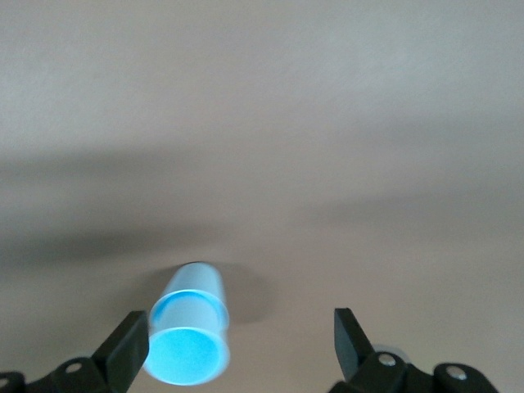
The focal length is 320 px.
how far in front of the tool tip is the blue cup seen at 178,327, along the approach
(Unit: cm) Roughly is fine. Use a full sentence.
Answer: The approach-axis offset between the TCP and the blue cup seen at 178,327 is 11 centimetres.
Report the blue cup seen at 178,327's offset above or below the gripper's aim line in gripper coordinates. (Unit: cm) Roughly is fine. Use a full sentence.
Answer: The up/down offset of the blue cup seen at 178,327 from the tool axis, in the gripper's own frame, is 7 centimetres down.
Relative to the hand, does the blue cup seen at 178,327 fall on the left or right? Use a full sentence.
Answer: To center on the blue cup seen at 178,327, the arm must translate left.
